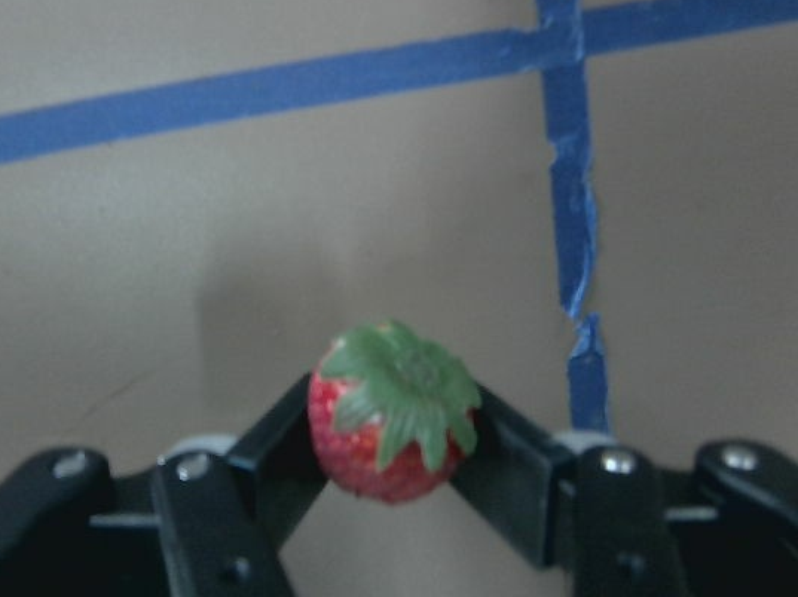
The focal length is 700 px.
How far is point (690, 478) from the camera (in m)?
0.104
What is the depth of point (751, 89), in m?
0.154
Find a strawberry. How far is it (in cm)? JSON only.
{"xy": [393, 403], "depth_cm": 12.3}
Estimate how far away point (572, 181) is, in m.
0.157
